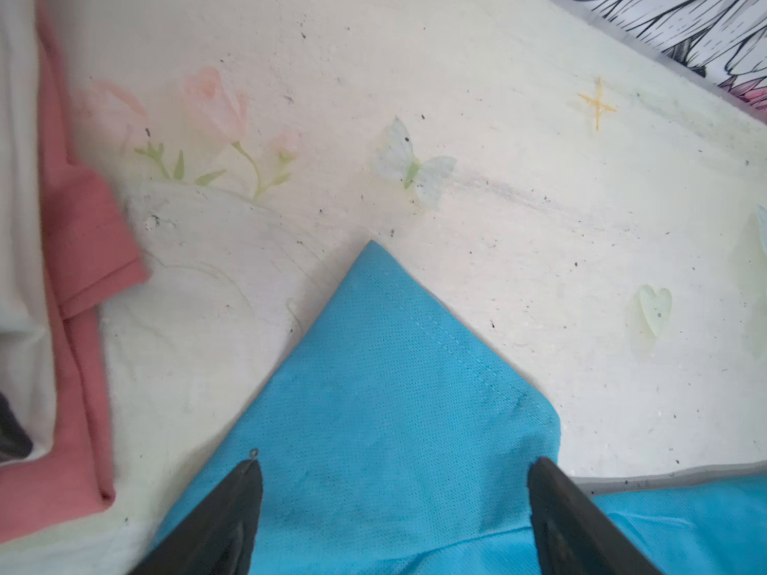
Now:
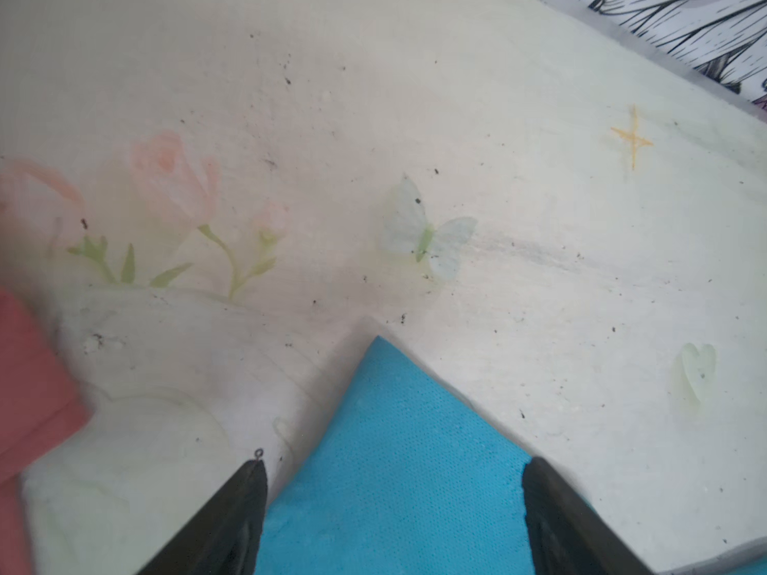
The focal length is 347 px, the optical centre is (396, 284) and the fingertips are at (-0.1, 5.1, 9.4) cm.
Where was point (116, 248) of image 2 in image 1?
[170, 153]
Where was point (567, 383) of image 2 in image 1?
[532, 304]
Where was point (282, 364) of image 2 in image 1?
[294, 256]
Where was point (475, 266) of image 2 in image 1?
[454, 197]
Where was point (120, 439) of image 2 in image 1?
[171, 297]
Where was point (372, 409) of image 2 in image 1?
[364, 298]
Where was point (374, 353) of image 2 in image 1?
[366, 257]
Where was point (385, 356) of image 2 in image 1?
[375, 261]
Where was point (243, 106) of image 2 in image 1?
[268, 53]
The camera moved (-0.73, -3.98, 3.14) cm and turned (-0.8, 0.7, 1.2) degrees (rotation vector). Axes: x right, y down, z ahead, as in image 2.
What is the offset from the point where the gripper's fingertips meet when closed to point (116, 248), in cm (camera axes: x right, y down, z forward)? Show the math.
Same point in image 1: (170, 153)
Lens distortion: small, but non-square pixels can throw off triangulation
Depth ≈ 10.9 cm
Right of the camera = (x - centre x) × depth / focal length = (116 - 396) × 10.9 / 347 = -8.8 cm
Down from the camera = (y - centre y) × depth / focal length = (248 - 284) × 10.9 / 347 = -1.1 cm
Offset = (right, down, depth) - fingertips = (-8.8, -1.1, 10.9) - (-0.1, 5.1, 9.4) = (-8.7, -6.2, 1.5) cm
Between the fingers? no
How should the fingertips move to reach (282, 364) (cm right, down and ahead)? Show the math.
Same point in image 1: (294, 256)
Lens distortion: small
Without the rotation = (294, 256) rotated by (0.8, -0.7, -1.2) degrees = (289, 253)
Parallax in y = 253 - 364 = -111 px
Pixels from centre = 253 - 284 = -31 px
Depth = (focal length × move down - pixels from centre × move ahead) / parallax = (347 × (-3.98) - (-31) × 3.14) / (-111) = (-1381.06 - (-97.34)) / (-111) = -1283.72 / (-111) = 11.6 cm
Right of the camera ≈ -3.8 cm
Down from the camera ≈ 2.5 cm
Offset = (right, down, depth) - fingertips = (-3.8, 2.5, 11.6) - (-0.1, 5.1, 9.4) = (-3.7, -2.6, 2.2) cm
Between the fingers? no
